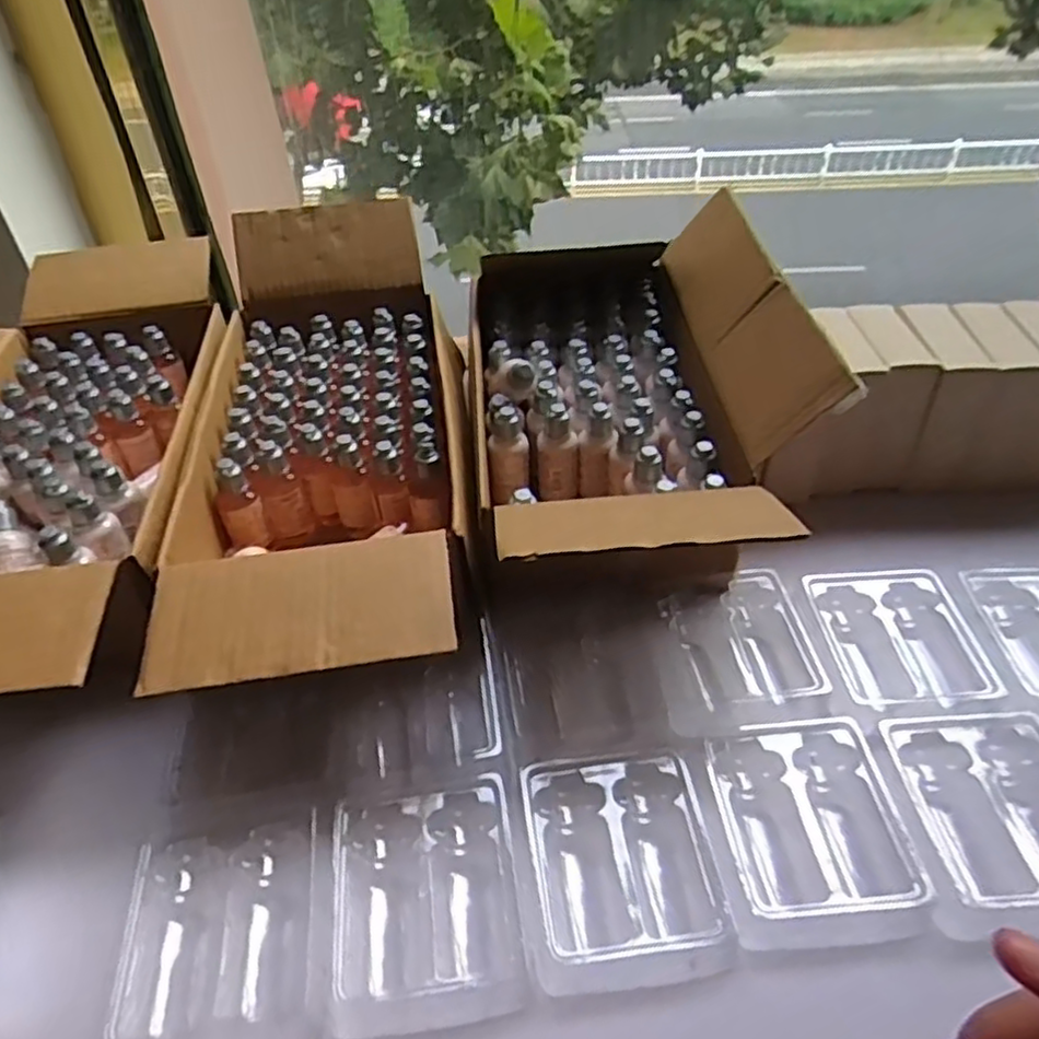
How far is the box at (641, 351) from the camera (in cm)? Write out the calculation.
Edges: (468, 383), (864, 386)
Physical size ≈ 27.8 cm
Size in pixels = √((864 - 468)² + (386 - 383)²) = 396 px
Focal length ≈ 750 px
Distance = focal length × physical size / size in pixels = 750 × 27.8 / 396 = 52.7 cm
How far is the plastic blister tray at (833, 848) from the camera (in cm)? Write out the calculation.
Edges: (800, 722), (841, 946)
Physical size ≈ 11.2 cm
Size in pixels = √((841 - 800)² + (946 - 722)²) = 228 px
Distance = focal length × physical size / size in pixels = 750 × 11.2 / 228 = 36.8 cm
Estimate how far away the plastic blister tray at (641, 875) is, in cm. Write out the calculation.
Edges: (617, 757), (639, 988)
Physical size ≈ 11.2 cm
Size in pixels = √((639 - 617)² + (988 - 757)²) = 232 px
Distance = focal length × physical size / size in pixels = 750 × 11.2 / 232 = 36.2 cm
